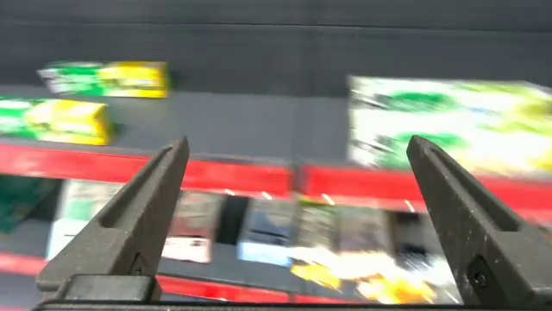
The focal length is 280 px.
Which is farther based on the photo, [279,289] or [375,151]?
[279,289]

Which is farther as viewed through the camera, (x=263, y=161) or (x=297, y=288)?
(x=297, y=288)

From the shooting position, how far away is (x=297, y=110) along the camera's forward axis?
40.7 cm

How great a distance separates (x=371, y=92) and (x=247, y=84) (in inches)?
7.99

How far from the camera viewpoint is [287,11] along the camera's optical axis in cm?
48.8

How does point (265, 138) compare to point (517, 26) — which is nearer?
point (265, 138)

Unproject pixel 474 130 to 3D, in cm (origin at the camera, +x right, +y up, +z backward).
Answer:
(22.4, 2.7, -31.3)

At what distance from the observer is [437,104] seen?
34.1 cm

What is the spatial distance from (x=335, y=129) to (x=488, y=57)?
1.202 ft

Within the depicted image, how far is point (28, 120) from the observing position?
0.353 meters

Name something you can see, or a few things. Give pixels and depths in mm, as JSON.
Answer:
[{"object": "pale green boxes", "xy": [448, 121], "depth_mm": 322}]

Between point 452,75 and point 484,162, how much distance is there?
257mm

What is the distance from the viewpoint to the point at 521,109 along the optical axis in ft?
1.063

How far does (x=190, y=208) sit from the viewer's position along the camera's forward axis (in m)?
0.755

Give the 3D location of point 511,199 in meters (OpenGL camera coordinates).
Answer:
(0.266, -0.052, -0.312)

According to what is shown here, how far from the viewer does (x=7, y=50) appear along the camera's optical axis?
578 mm

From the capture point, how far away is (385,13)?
1.587 ft

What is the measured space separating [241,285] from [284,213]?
8.06 inches
